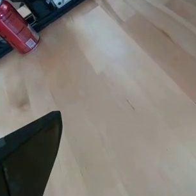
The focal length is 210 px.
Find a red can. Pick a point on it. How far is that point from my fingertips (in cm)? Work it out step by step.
Where the fingertips would meet: at (135, 123), depth ≈ 10.9 cm
Red can: at (9, 25), depth ≈ 43.8 cm
Ahead = object depth - fingertip depth = 43.8 - 10.9 = 32.9 cm
Right of the fingertips ≈ -23.3 cm
Down from the fingertips ≈ -15.0 cm
Straight-line distance = √(ahead² + right² + down²) = √(32.9² + (-23.3)² + (-15.0)²) = 43.0 cm
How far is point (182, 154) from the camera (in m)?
0.259
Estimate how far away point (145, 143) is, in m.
0.284
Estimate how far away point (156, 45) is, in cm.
36.9
